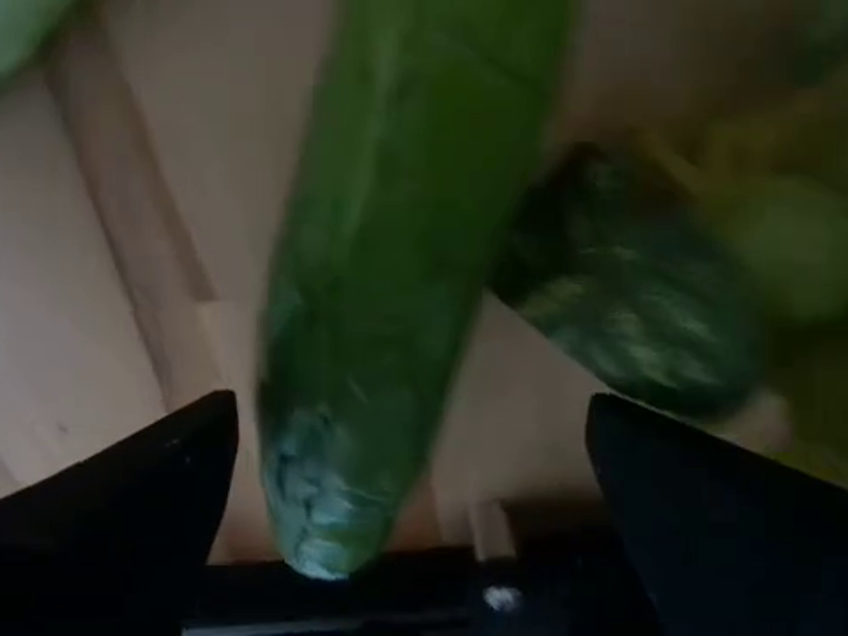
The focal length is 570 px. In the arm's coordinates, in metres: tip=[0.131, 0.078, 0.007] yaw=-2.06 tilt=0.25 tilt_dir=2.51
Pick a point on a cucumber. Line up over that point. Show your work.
Cucumber: pixel (387, 265)
Where the gripper would land: (426, 423)
Error right in the picture ≈ -0.008 m
Error up in the picture ≈ 0.039 m
Picture right, in the arm's axes = (cos(yaw), sin(yaw)) = (cos(-2.06), sin(-2.06)) = (-0.470, -0.883)
Picture up, in the arm's axes = (-sin(yaw), cos(yaw)) = (0.883, -0.470)
Move = error right * picture right + error up * picture up = -0.008 * (-0.470, -0.883) + 0.039 * (0.883, -0.470) = (0.038, -0.011) m
New position = tip + move = (0.131, 0.078) + (0.038, -0.011) = (0.169, 0.067) m
Length of the move = sqrt(0.038^2 + (-0.011)^2) = 0.040 m
Lined up already (within 0.02 m)? 0.040 >= 0.02, so no
